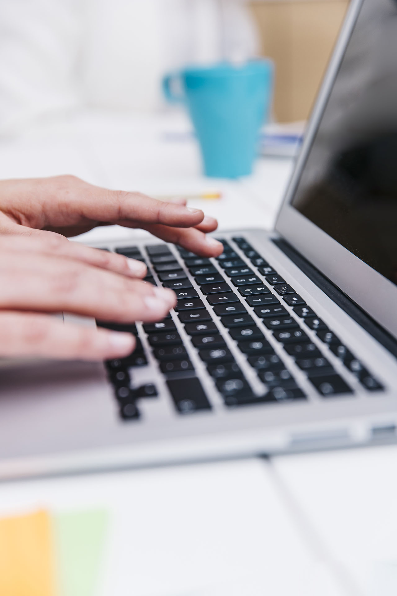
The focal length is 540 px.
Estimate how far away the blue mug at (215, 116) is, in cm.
81.7
